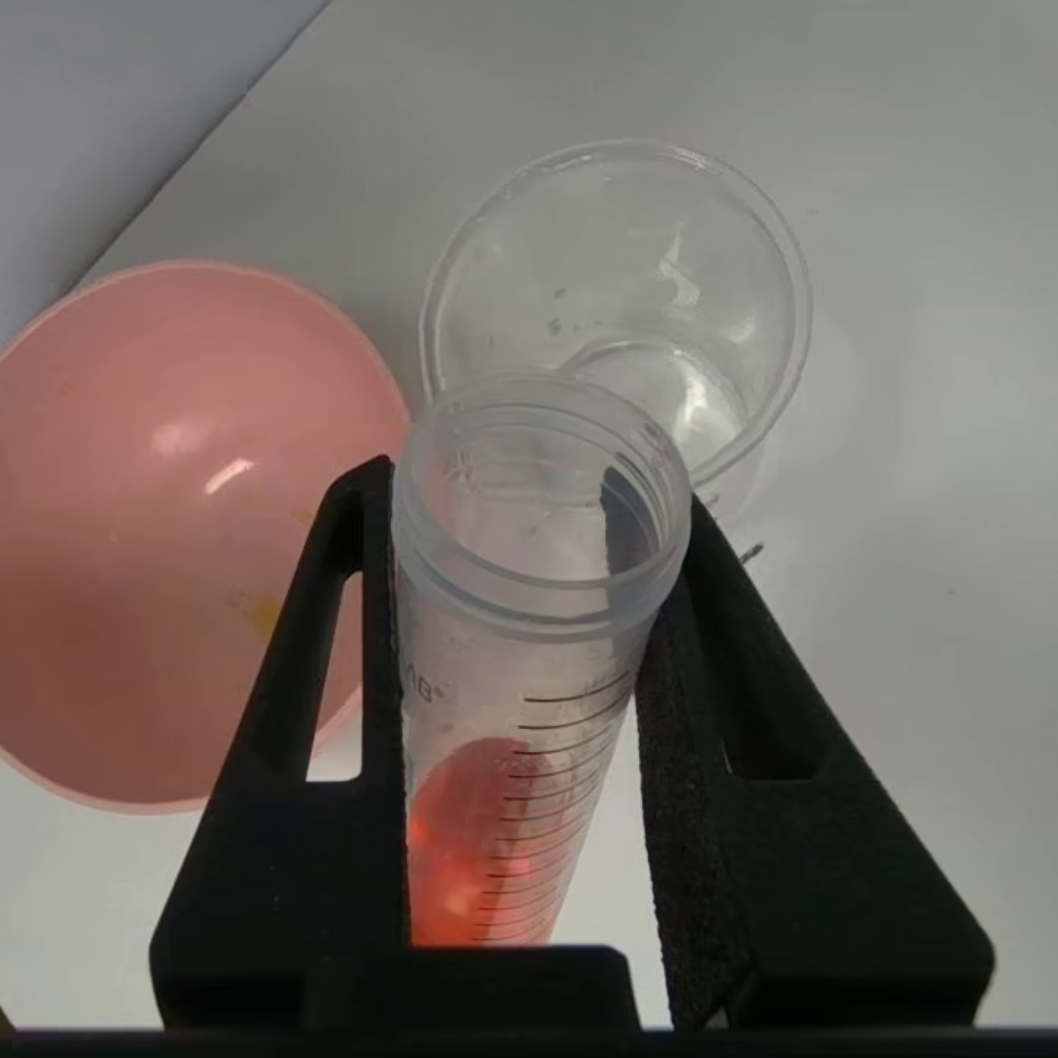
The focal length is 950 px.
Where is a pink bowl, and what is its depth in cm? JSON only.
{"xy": [182, 401], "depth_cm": 30.3}
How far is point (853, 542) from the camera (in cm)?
27.7
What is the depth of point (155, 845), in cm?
32.1
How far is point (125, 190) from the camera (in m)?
0.349
